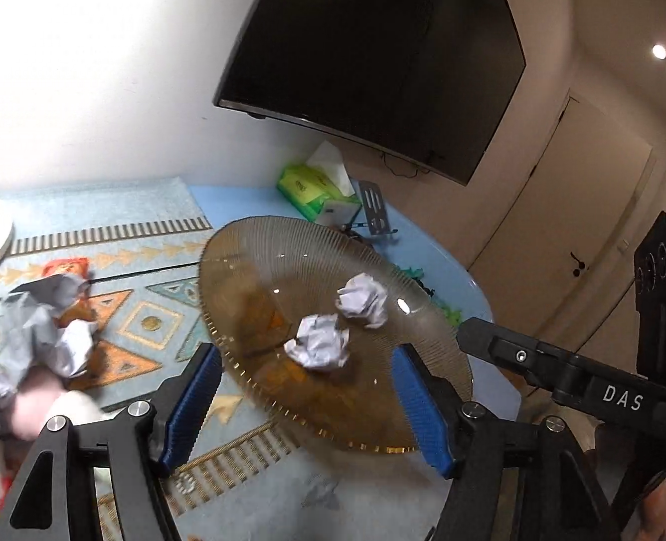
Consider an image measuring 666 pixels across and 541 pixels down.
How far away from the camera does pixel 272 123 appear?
1.533 feet

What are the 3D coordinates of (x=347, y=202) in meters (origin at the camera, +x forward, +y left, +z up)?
(0.528, -0.026, 0.119)

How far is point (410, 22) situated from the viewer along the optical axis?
35.2cm

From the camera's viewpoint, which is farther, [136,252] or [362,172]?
[362,172]

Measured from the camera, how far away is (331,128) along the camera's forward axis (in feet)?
1.363

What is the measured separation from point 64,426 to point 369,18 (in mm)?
482

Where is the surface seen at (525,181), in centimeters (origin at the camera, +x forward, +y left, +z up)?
(186.1, -142.6, 64.0)

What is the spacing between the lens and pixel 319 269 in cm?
35.3

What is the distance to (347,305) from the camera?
1.033ft

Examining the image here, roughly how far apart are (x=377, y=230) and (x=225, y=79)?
12.53 inches

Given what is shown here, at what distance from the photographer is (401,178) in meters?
0.839

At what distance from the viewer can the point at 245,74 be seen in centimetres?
27.5

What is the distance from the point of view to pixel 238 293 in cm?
27.6

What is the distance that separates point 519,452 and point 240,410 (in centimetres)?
20.1

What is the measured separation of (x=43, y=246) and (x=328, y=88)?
397 mm

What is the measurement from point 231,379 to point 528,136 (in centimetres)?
185.6

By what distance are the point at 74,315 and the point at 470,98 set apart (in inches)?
33.38

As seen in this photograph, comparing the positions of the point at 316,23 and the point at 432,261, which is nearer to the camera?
the point at 316,23

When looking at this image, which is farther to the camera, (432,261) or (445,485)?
(432,261)

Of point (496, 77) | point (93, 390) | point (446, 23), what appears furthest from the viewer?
point (496, 77)

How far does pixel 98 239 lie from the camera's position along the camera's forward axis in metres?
0.261

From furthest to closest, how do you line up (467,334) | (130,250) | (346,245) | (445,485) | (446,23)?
(446,23)
(346,245)
(130,250)
(445,485)
(467,334)

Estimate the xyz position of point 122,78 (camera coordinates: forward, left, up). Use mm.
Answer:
(252, 249, 237)
